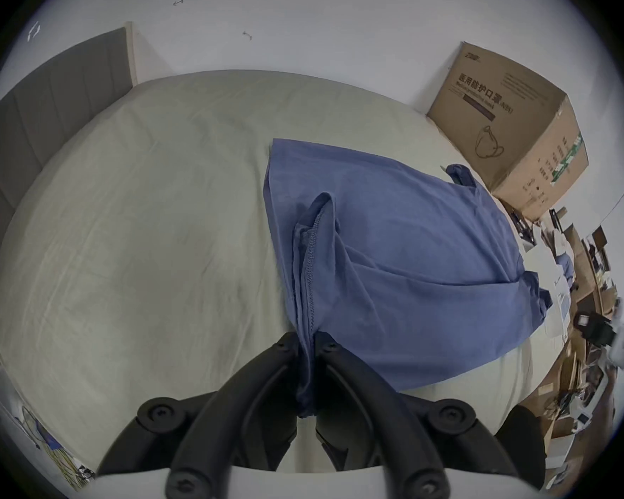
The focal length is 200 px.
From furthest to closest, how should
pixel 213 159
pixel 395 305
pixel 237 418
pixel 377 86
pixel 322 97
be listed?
pixel 377 86 > pixel 322 97 > pixel 213 159 > pixel 395 305 > pixel 237 418

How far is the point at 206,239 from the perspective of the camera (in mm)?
195

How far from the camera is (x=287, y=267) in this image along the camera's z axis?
0.620 ft

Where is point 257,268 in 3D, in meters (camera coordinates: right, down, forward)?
(-0.053, 0.018, 0.192)

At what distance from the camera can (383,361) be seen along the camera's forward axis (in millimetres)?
154

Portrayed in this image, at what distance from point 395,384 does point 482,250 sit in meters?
0.295

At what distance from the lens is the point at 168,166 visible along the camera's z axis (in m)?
0.235

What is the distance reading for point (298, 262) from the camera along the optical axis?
7.13 inches

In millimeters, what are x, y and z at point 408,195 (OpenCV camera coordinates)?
(156, -86, 292)

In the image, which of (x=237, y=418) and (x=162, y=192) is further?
(x=162, y=192)

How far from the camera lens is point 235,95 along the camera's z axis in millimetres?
406

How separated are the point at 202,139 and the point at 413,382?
45.0 cm

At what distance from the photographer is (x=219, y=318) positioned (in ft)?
0.527

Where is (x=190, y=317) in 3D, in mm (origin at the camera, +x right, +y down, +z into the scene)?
(-109, 62, 154)

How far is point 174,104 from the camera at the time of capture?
0.349 meters

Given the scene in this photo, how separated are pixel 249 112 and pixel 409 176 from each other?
0.353 meters

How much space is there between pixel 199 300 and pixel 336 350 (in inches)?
5.50

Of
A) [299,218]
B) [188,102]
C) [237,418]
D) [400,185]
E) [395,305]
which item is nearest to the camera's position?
[237,418]

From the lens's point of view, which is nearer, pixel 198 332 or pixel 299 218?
pixel 198 332

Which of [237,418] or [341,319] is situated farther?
[341,319]

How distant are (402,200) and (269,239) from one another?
0.207 m

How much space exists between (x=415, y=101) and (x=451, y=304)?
103.6 centimetres

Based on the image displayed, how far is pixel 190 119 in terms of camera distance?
1.028 ft
